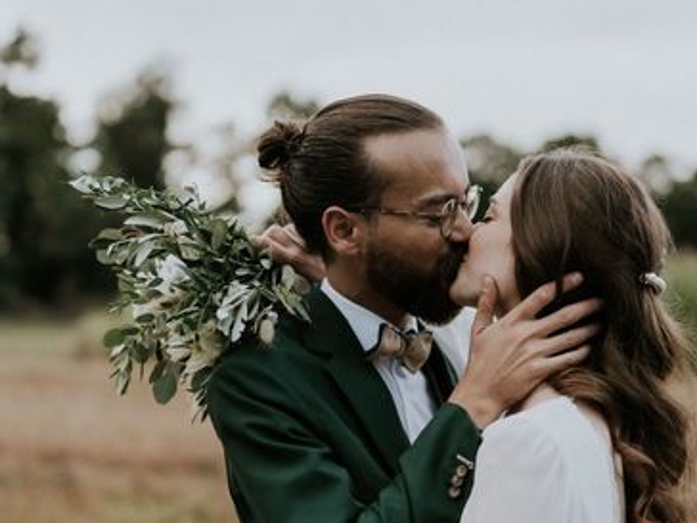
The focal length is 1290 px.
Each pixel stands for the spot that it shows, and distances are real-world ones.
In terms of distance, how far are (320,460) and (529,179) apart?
2.13ft

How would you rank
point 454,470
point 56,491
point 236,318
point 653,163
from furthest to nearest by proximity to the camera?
point 653,163 → point 56,491 → point 236,318 → point 454,470

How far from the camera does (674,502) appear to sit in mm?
2365

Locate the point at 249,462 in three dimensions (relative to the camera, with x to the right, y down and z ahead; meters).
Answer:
(-0.19, 0.39, 2.48)

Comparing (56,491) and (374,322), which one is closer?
(374,322)

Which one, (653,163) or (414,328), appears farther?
(653,163)

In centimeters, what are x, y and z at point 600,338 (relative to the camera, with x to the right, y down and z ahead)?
(46, 14, 237)

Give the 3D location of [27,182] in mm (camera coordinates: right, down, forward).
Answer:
(-15482, -3781, 62326)

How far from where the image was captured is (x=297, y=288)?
9.53ft

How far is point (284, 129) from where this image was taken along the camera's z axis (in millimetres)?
2816

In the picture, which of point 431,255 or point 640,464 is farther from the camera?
point 431,255

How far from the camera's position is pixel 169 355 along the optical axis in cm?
273

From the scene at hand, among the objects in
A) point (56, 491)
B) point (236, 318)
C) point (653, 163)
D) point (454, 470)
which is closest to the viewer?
point (454, 470)

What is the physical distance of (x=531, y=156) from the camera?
2443 millimetres

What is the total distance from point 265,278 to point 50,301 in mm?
59834

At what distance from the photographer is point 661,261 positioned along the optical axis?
238 centimetres

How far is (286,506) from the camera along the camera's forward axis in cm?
236

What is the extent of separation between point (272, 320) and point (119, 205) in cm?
52

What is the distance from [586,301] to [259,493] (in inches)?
28.1

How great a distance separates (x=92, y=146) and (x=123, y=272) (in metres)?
64.5

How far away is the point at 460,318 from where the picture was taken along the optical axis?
325cm

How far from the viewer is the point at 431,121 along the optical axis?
2707 millimetres

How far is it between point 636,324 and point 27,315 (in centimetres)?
5717
